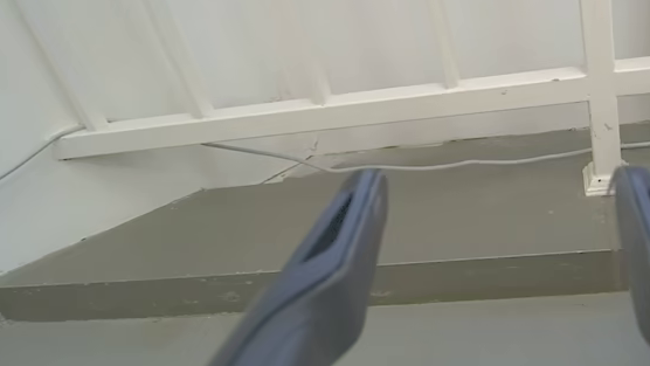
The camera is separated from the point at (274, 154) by 1138 millimetres.
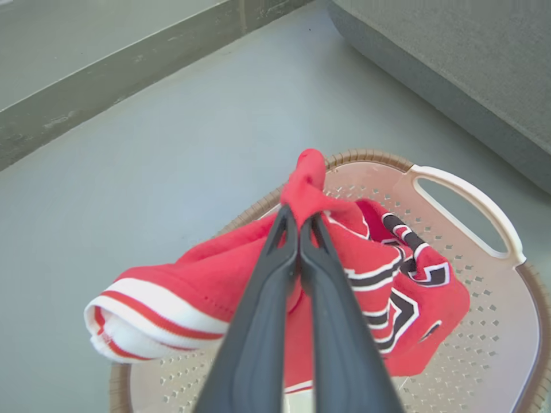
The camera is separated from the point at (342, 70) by 492 millimetres.
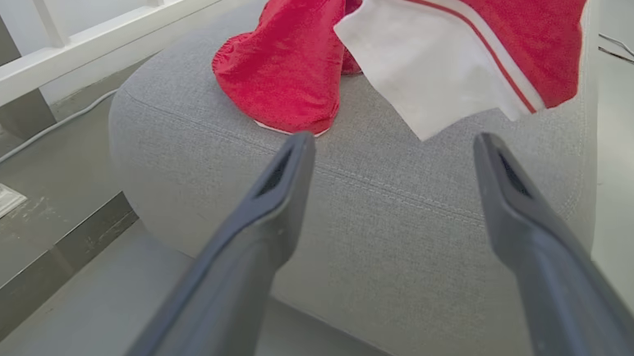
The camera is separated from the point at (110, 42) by 734 millimetres.
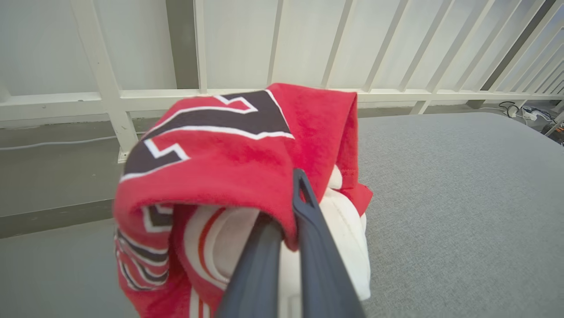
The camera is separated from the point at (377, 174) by 259 millimetres.
